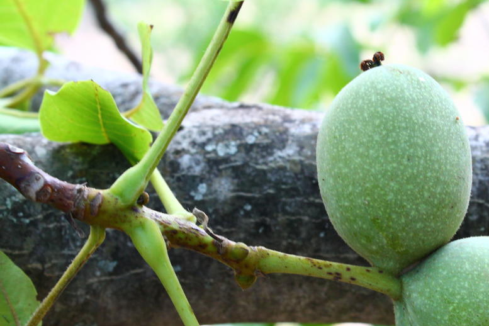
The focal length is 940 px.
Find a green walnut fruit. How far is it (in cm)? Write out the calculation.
Position in the image: (394, 165)
Opposite edges: (387, 65), (399, 270)
Size in pixels = sqrt((399 - 387)^2 + (270 - 65)^2) = 205 px
True size ≈ 5.0 cm
Depth = focal length * true size / size in pixels = 940 * 5.0 / 205 = 22.9 cm
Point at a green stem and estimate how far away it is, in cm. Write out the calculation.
Position in the image: (328, 271)
Opposite edges: (258, 257), (400, 286)
Size in pixels = sqrt((400 - 258)^2 + (286 - 257)^2) = 145 px
True size ≈ 3.6 cm
Depth = focal length * true size / size in pixels = 940 * 3.6 / 145 = 23.3 cm
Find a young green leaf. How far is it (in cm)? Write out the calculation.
Position in the image: (90, 119)
Opposite edges: (43, 100), (150, 142)
Size in pixels = sqrt((150 - 43)^2 + (142 - 100)^2) = 115 px
True size ≈ 3.2 cm
Depth = focal length * true size / size in pixels = 940 * 3.2 / 115 = 26.2 cm
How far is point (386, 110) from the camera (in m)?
0.229
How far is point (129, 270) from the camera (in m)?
0.282
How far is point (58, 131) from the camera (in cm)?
26.5
